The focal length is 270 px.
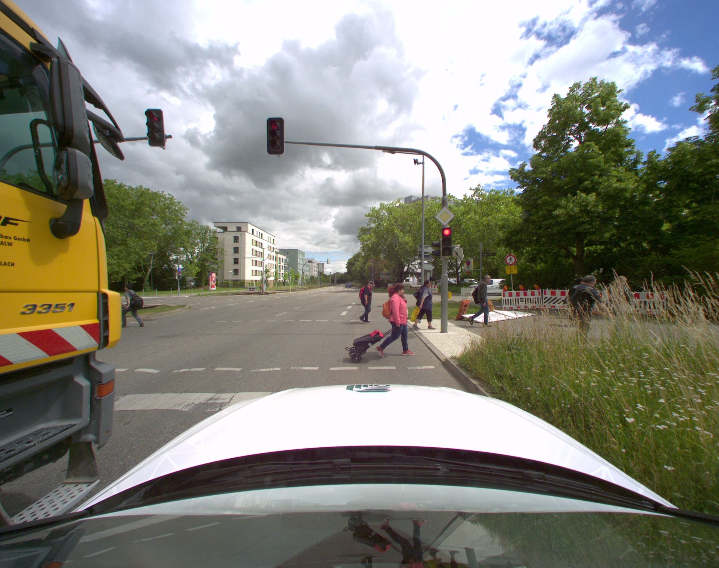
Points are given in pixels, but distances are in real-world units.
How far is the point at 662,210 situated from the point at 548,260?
21.8ft

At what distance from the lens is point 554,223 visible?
14.0 m

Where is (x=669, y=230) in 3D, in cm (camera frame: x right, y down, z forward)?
(1339, -224, 1180)

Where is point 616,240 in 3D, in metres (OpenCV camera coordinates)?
(14.39, -2.37, 15.38)

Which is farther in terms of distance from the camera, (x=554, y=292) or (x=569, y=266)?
(x=569, y=266)

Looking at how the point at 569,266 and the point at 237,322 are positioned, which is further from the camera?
the point at 569,266

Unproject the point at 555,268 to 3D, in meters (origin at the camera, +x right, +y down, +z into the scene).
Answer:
(11.77, -0.86, 16.59)

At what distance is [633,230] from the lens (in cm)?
1246

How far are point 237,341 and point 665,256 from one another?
1784 centimetres

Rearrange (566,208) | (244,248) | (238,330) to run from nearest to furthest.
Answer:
1. (238,330)
2. (566,208)
3. (244,248)

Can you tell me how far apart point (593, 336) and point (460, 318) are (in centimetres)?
704

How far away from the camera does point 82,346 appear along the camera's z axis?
1560mm

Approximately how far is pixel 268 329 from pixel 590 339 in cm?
821

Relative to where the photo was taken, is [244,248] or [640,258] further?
[244,248]

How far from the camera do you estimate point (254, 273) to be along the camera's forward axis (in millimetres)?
77903

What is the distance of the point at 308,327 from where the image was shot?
30.8 feet

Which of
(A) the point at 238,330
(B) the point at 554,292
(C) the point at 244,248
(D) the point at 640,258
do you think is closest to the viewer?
(B) the point at 554,292

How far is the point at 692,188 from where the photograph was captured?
11323 millimetres

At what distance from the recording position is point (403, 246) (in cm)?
3987

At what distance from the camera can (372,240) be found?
41.7 m

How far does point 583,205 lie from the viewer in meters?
12.1

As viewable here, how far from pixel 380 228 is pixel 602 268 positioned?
30538 mm

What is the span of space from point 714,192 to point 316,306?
19171 millimetres
